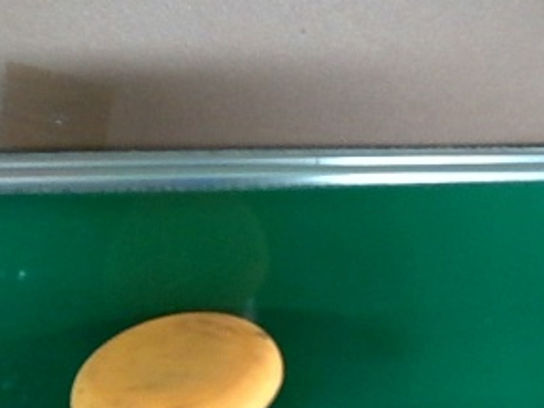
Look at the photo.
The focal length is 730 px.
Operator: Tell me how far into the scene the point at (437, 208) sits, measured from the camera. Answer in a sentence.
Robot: The point at (437, 208) has a depth from the camera of 0.146m.
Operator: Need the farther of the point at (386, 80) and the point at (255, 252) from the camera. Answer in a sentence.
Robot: In this photo, of the point at (386, 80) and the point at (255, 252), the more distant one is the point at (386, 80).
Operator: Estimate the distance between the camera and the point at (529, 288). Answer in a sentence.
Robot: From the lens, the point at (529, 288) is about 0.153m away.
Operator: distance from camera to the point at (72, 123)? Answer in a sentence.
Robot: From the viewpoint of this photo, the point at (72, 123) is 0.206m away.
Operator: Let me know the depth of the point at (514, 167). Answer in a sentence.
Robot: The camera is separated from the point at (514, 167) by 0.150m.
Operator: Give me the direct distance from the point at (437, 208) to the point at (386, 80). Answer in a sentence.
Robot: The distance from the point at (437, 208) to the point at (386, 80) is 0.071m.
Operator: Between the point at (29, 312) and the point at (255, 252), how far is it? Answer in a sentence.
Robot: The point at (255, 252) and the point at (29, 312) are 0.047m apart.
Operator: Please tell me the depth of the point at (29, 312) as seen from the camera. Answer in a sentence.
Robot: In camera coordinates, the point at (29, 312) has a depth of 0.146m.
